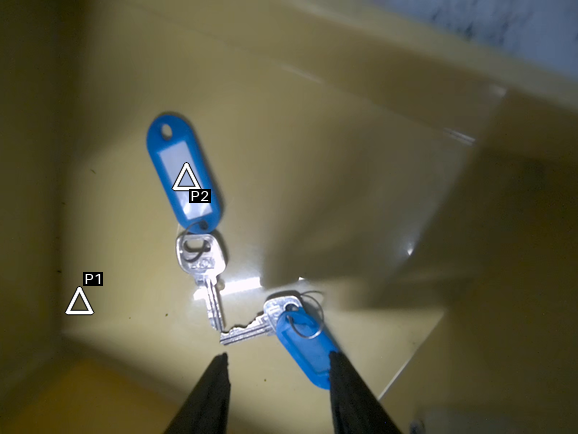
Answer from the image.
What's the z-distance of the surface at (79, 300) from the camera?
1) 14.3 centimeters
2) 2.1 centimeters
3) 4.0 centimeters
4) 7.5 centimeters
1)
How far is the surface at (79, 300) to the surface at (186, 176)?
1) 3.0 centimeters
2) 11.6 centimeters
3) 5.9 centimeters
2)
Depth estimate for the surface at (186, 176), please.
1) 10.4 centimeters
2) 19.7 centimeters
1)
